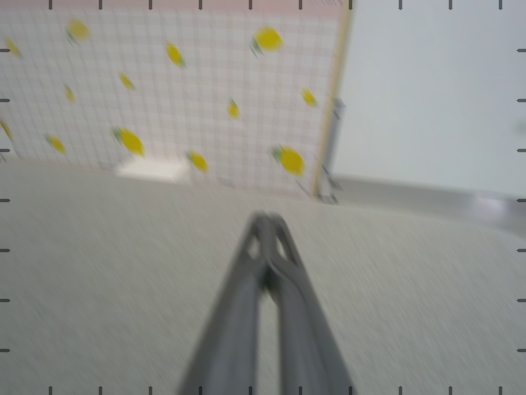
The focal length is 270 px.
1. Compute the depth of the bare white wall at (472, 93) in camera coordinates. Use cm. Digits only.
88.3
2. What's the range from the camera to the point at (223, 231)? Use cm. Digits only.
34.4
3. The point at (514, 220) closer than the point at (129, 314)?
No.
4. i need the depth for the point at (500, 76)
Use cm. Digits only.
84.5
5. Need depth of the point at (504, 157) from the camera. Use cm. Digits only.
97.2
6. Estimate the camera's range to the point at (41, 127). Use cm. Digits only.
101.5
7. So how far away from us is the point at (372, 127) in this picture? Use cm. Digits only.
99.7
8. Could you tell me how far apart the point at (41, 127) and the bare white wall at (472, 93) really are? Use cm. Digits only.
155.8
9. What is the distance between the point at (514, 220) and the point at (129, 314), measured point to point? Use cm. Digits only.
133.2
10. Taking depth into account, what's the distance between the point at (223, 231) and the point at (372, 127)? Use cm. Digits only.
84.8
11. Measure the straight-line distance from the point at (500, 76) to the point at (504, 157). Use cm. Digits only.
29.8
